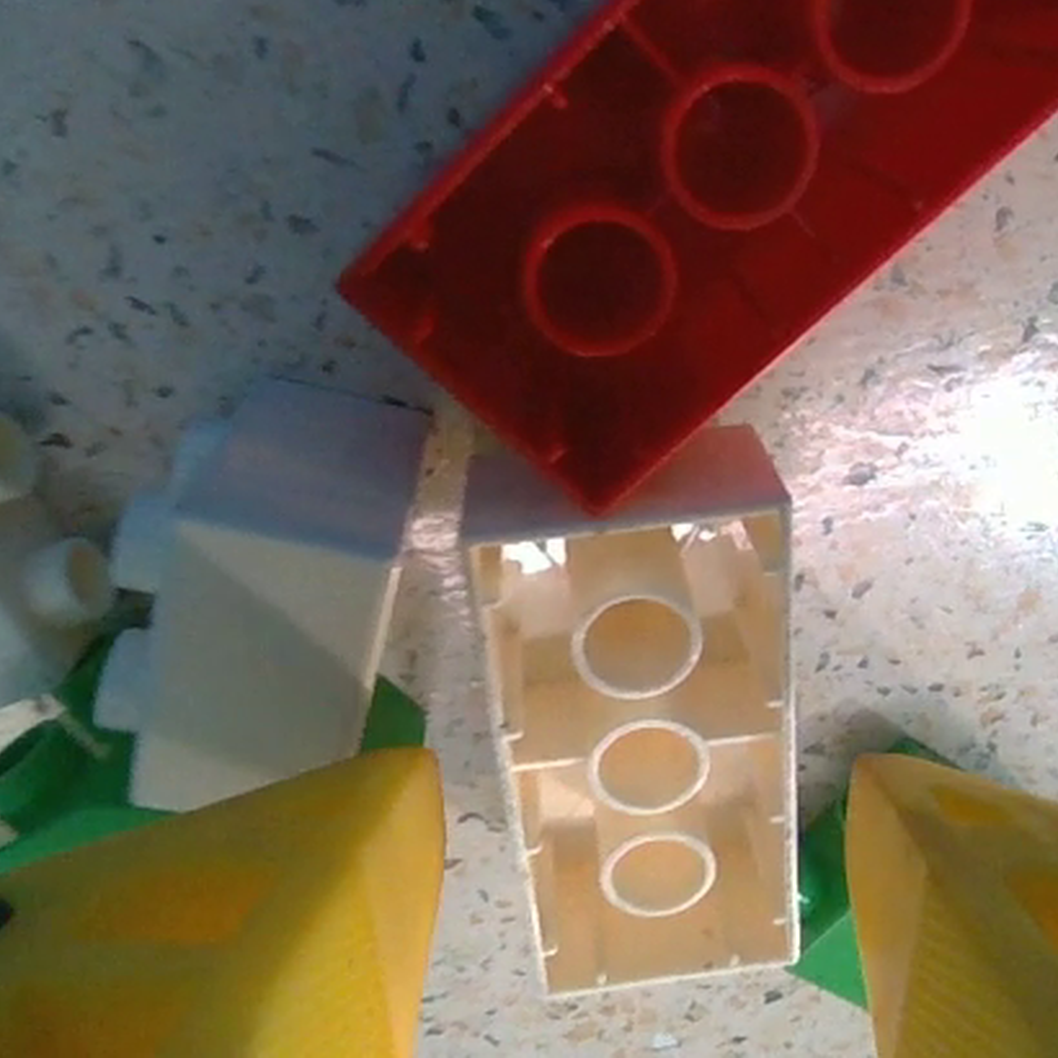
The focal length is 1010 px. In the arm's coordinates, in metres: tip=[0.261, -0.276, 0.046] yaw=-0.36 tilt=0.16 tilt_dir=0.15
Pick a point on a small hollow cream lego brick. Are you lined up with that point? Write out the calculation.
Small hollow cream lego brick: pixel (638, 643)
Spot straight below the gripper: (627, 718)
Error right in the image ≈ 0.002 m
Error up in the image ≈ 0.009 m
Image right, in the arm's axes = (cos(yaw), sin(yaw)) = (cos(-0.36), sin(-0.36)) = (0.936, -0.352)
Image up, in the arm's axes = (-sin(yaw), cos(yaw)) = (0.352, 0.936)
Move = error right × image right + error up × image up = 0.002 × (0.936, -0.352) + 0.009 × (0.352, 0.936) = (0.005, 0.008) m
Goal = tip + move = (0.261, -0.276) + (0.005, 0.008) = (0.266, -0.268) m
Distance to move = √(0.005² + 0.008²) = 0.009 m
Lined up (within 0.02 m)? 0.009 < 0.02, so yes
